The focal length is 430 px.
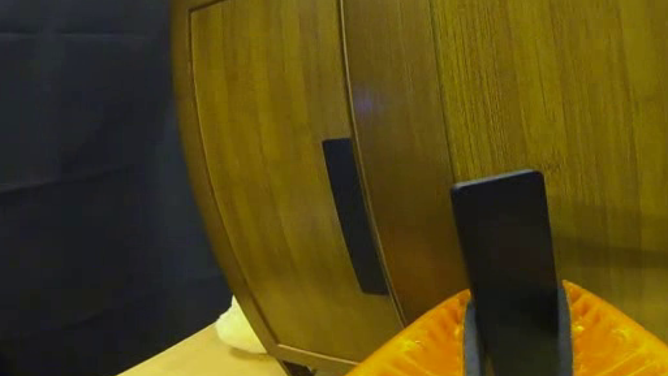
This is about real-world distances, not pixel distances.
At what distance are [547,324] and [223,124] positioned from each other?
0.355m

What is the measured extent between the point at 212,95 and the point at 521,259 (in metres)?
0.358

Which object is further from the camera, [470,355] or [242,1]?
[242,1]

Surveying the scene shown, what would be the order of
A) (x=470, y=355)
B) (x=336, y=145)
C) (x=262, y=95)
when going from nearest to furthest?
(x=470, y=355)
(x=336, y=145)
(x=262, y=95)

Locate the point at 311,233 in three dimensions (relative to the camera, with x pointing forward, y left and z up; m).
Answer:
(0.391, 0.023, -0.048)

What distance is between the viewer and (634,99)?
15.8 centimetres

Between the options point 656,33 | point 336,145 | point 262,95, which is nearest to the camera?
point 656,33

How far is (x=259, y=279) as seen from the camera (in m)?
0.464

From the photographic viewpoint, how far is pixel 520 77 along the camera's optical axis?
0.158 meters

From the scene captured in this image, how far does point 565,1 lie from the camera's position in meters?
0.147

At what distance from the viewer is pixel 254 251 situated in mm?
448

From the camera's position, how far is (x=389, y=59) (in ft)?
0.506

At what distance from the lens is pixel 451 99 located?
0.526 ft

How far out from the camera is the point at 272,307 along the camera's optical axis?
1.561 feet

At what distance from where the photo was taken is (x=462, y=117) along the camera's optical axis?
0.534 feet

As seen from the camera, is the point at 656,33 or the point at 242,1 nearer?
the point at 656,33

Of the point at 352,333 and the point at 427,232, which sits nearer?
the point at 427,232

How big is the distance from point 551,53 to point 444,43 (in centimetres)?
5.0

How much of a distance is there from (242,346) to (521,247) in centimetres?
66.4

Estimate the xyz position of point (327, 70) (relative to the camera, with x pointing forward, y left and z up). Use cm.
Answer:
(32.9, 0.8, 10.4)

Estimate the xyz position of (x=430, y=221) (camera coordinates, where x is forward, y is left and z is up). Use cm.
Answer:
(16.7, -3.8, -1.6)

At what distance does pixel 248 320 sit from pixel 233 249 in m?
0.126

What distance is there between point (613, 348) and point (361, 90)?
0.429 feet
